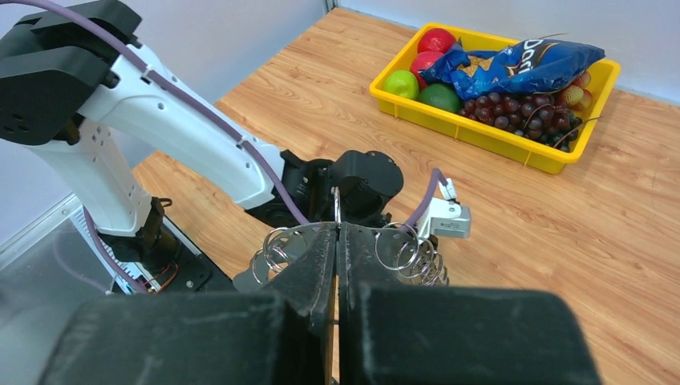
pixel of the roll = No roll visible
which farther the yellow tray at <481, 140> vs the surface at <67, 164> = The yellow tray at <481, 140>
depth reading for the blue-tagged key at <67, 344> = Blue-tagged key not visible
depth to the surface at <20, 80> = 23.0 cm
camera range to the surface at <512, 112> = 54.3 cm
